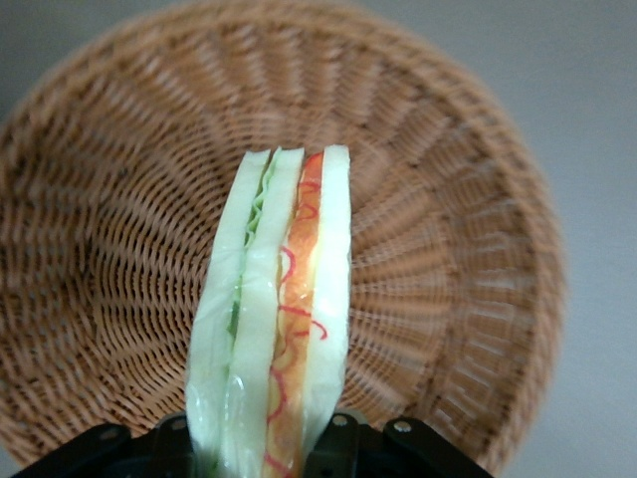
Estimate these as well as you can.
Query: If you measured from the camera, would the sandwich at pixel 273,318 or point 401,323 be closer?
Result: the sandwich at pixel 273,318
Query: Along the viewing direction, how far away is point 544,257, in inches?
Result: approximately 7.2 in
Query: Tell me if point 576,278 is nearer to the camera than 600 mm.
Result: yes
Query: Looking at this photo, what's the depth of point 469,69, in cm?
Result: approximately 22.8 cm
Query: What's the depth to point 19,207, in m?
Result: approximately 0.183 m
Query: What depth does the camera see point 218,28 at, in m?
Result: approximately 0.169 m
